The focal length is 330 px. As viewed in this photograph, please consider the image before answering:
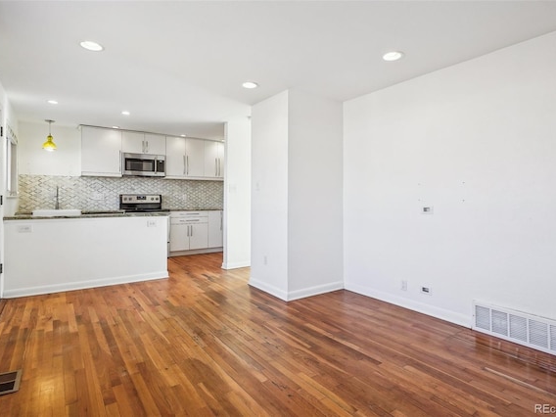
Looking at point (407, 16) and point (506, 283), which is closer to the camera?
point (407, 16)

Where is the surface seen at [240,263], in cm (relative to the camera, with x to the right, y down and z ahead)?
(-63, 94, 556)

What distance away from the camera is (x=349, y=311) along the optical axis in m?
3.38

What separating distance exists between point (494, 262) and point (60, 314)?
4150 millimetres

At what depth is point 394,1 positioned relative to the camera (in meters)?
2.08

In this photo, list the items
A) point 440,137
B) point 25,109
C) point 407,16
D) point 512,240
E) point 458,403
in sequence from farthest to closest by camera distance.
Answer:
point 25,109, point 440,137, point 512,240, point 407,16, point 458,403

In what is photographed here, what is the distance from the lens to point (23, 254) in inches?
156

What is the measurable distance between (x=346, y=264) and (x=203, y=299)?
1.83 meters

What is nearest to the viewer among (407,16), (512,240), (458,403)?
(458,403)

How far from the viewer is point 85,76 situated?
11.5 ft

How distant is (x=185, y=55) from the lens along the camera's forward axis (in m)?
2.90

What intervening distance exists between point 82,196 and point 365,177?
17.4 feet

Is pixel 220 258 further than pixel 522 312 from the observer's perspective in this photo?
Yes

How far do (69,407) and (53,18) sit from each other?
2561mm

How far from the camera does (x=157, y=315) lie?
3303 mm

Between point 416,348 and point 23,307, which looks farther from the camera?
point 23,307

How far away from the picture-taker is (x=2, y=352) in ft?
8.19

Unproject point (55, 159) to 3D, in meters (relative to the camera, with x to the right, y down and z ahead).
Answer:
(-4.02, -0.89, 5.99)

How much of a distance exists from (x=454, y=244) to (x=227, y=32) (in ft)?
8.90

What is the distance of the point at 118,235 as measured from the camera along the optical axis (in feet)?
14.9

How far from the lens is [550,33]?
8.02 ft

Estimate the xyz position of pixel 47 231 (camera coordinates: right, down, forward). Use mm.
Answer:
(-2835, 283, 4079)

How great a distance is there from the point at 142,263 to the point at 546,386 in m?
4.53
